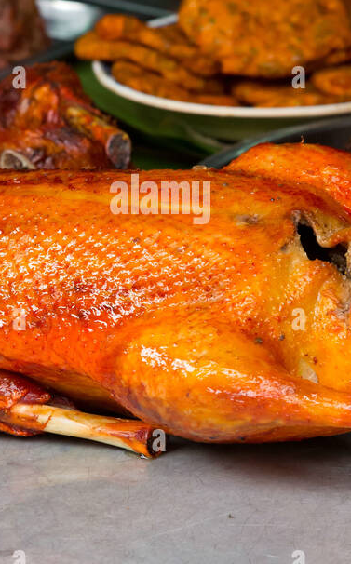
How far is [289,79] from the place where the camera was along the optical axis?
8.87ft

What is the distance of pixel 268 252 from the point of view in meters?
1.55

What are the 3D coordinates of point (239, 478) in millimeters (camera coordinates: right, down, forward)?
(76, 233, 1610)

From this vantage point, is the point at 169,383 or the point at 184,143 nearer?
the point at 169,383

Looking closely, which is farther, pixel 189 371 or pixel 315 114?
pixel 315 114

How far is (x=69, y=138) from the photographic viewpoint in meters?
2.02

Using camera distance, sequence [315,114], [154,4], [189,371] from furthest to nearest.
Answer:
1. [154,4]
2. [315,114]
3. [189,371]

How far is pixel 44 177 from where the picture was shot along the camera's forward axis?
5.65 ft

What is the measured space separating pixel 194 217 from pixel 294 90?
1112 mm

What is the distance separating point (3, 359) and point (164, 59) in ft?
4.00

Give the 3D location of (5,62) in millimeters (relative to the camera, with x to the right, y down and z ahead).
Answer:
(-390, -502, 3078)

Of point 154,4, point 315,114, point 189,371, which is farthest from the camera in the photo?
point 154,4

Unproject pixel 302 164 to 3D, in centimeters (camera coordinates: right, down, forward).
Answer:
(16, -15, 172)

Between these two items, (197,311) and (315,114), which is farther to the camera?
(315,114)

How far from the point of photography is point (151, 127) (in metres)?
2.64

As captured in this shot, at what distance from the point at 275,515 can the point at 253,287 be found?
26cm

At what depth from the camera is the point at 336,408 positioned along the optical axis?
1.44m

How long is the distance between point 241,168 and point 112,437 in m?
0.39

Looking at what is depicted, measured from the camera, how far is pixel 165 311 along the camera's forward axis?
5.06ft

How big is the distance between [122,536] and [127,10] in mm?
2084

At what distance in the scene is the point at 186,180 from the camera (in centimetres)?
165

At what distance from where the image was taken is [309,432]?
1.54 m

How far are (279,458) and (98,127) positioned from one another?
633mm
